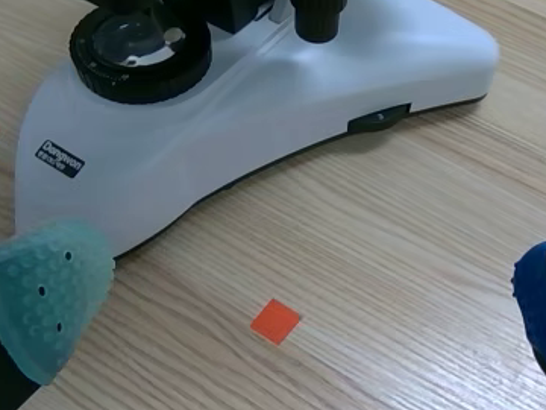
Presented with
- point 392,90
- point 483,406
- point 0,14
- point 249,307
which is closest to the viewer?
point 483,406

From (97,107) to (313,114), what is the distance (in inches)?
4.29

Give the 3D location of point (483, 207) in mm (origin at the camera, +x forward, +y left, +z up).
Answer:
(339, -124, -1)

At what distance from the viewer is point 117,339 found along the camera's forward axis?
29.8 cm

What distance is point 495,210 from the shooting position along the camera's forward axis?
33.7 cm

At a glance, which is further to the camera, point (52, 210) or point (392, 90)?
point (392, 90)

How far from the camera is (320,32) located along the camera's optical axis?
314 millimetres

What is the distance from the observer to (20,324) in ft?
0.34

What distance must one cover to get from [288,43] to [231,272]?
12.5cm

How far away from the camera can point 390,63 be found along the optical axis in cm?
33.7

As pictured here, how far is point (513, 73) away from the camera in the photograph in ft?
1.33

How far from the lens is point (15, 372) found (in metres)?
0.10

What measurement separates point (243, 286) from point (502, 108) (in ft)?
0.70

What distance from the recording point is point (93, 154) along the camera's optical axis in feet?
0.94

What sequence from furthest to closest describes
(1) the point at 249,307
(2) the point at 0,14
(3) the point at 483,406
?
1. (2) the point at 0,14
2. (1) the point at 249,307
3. (3) the point at 483,406

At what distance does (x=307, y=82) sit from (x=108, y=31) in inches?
3.87

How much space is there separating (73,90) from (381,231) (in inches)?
6.75

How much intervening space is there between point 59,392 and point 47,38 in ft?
0.81

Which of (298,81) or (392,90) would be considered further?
(392,90)

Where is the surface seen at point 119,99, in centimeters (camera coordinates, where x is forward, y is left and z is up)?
(28.5, 6.9, 4.7)

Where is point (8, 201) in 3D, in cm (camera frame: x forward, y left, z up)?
(34.8, 14.4, 0.1)

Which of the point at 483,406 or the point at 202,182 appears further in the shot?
the point at 202,182

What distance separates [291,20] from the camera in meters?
0.33
